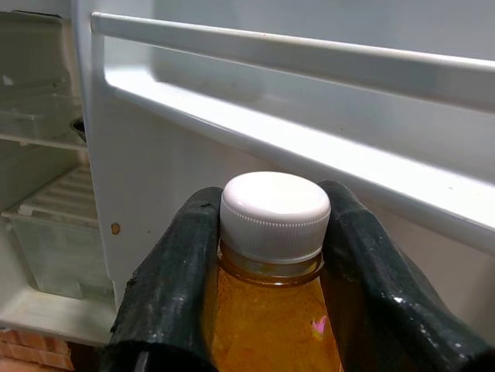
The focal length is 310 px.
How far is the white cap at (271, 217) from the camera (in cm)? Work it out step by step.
True span ≈ 2.6 cm
Opposite edges: (220, 211), (326, 224)
Apparent span = √((326 − 220)² + (224 − 211)²) = 107 px
Depth = focal length × true span / apparent span = 310 × 2.6 / 107 = 7.5 cm
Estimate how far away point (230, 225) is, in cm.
7.6
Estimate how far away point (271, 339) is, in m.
0.085
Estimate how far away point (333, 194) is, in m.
0.088
